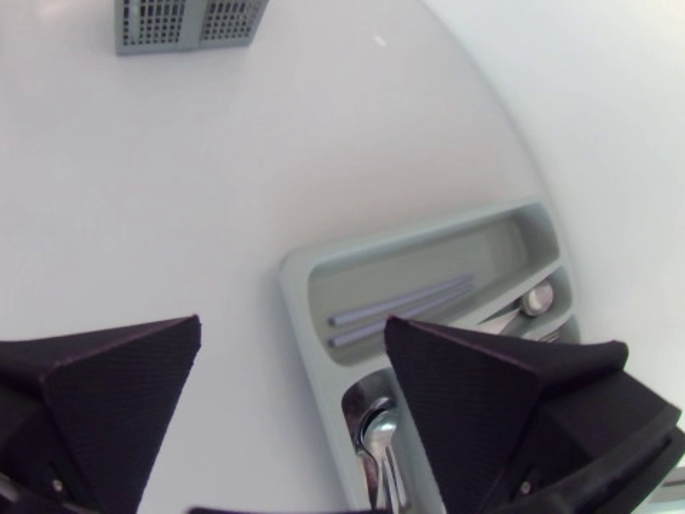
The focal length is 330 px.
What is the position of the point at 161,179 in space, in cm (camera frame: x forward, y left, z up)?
(20.4, 13.0, 5.6)

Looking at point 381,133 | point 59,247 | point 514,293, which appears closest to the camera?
point 59,247

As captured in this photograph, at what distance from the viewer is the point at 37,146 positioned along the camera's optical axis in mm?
156

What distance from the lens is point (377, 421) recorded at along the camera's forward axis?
216 millimetres

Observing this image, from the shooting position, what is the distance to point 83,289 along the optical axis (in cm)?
16.0

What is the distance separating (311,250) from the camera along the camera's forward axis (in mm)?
209

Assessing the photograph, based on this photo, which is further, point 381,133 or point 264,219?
point 381,133

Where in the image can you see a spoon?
(384, 430)

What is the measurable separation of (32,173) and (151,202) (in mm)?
107

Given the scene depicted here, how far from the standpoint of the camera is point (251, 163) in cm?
24.3

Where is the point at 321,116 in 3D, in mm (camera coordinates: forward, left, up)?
(292, 17, 135)

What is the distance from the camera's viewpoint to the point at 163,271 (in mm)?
190

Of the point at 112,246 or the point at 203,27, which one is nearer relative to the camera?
the point at 112,246

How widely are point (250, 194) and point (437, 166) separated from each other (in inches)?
8.77

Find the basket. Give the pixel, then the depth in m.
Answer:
(189, 22), 0.205 m

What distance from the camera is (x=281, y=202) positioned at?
0.811ft

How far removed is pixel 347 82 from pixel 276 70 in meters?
0.085

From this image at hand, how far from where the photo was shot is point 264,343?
212 mm

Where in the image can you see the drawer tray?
(310, 301)

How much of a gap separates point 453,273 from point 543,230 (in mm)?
167
